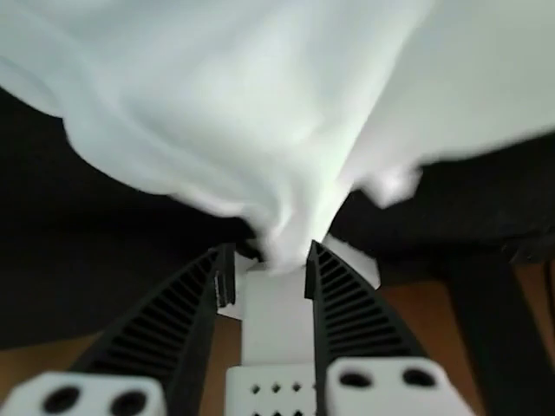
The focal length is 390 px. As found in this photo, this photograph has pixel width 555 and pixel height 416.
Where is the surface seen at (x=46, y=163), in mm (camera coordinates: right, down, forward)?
(-80, -14, 144)

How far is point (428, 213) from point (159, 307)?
15.0 cm

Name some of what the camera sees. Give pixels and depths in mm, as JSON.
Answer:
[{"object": "white shirt", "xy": [259, 113], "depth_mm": 153}]

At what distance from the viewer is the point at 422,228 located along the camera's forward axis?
0.712 feet

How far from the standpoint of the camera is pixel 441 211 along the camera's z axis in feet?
0.686

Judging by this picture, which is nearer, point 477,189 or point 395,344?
point 395,344

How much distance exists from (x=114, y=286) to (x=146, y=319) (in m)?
0.108

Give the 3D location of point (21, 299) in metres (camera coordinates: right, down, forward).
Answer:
(-0.122, 0.048, 0.195)

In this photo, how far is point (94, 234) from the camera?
175 millimetres

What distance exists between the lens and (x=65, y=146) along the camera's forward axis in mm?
140

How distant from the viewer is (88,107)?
14.6 cm

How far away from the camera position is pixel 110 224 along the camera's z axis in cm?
17.3

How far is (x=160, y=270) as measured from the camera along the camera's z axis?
0.206 metres

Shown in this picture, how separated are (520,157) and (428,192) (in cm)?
4.5

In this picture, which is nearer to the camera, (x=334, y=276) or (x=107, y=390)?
(x=107, y=390)

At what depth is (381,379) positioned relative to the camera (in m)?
0.087
